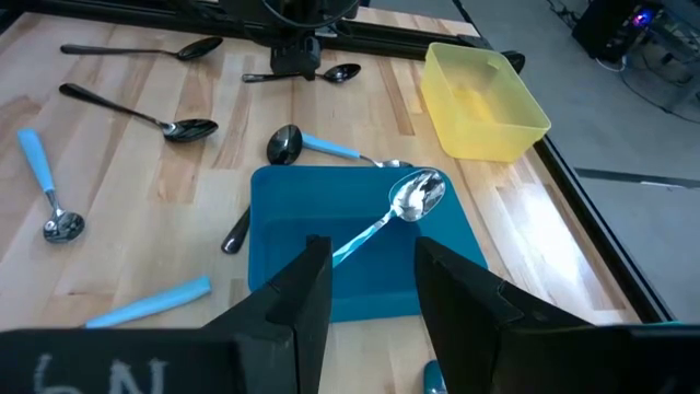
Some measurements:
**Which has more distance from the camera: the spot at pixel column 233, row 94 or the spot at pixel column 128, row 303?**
spot at pixel column 233, row 94

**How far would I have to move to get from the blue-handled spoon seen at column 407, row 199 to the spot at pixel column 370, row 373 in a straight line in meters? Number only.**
0.150

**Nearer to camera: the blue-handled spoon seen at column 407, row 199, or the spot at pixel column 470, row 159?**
blue-handled spoon seen at column 407, row 199

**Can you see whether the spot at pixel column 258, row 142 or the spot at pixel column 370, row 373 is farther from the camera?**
spot at pixel column 258, row 142

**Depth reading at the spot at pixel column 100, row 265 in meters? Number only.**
0.292

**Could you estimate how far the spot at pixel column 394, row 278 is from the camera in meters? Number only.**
0.335

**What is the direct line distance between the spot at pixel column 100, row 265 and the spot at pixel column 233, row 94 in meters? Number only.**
0.264

